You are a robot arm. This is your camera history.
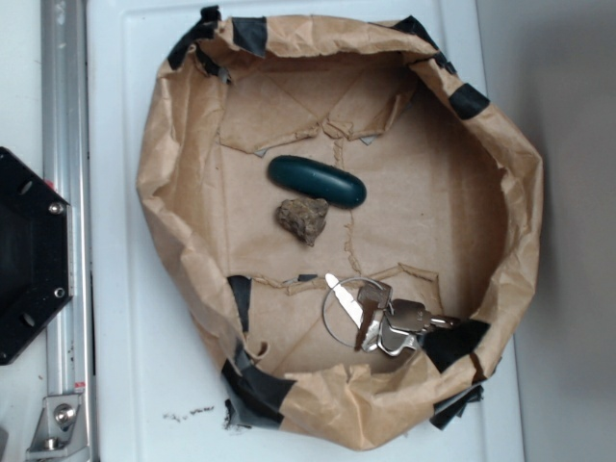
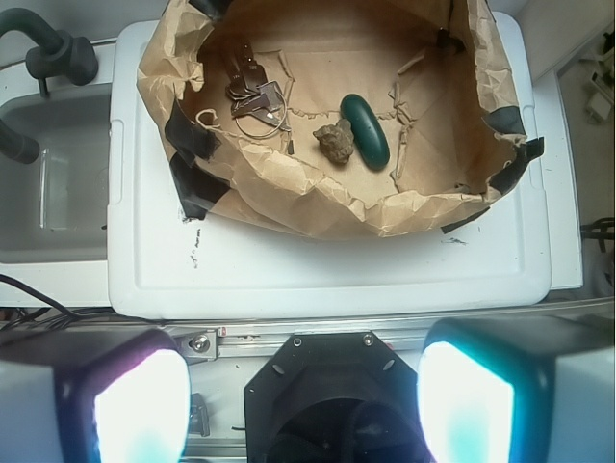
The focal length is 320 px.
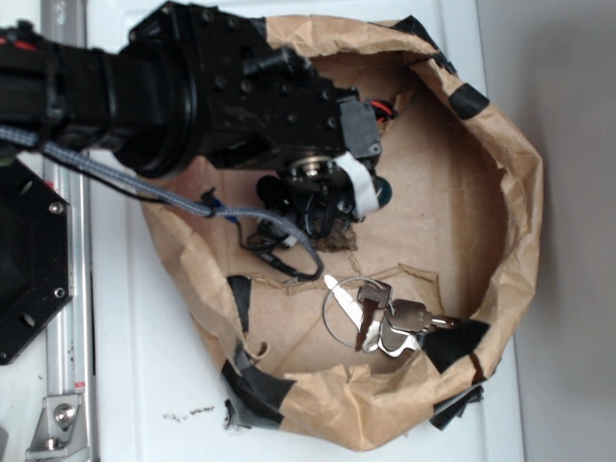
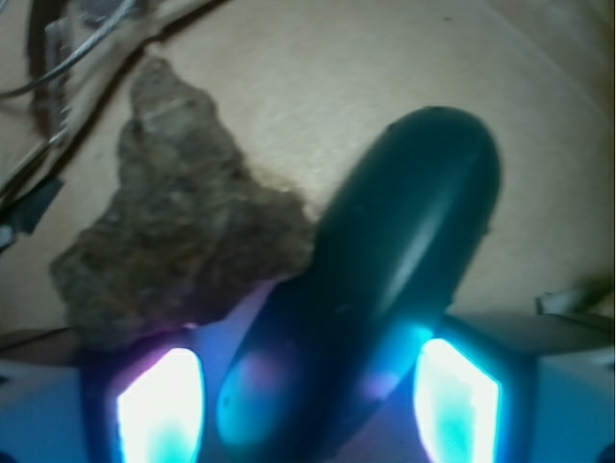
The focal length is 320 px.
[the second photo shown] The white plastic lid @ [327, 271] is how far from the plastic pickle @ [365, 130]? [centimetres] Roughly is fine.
Approx. 13 cm

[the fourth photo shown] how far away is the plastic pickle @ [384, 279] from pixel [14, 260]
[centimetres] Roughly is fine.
Approx. 7 cm

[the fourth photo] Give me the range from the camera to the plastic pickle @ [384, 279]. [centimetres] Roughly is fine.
Approx. 5 cm

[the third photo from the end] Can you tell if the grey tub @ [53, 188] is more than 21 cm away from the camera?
Yes

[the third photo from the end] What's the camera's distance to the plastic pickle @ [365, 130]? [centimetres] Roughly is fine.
Approx. 27 cm

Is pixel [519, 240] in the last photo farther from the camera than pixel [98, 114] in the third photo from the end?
No

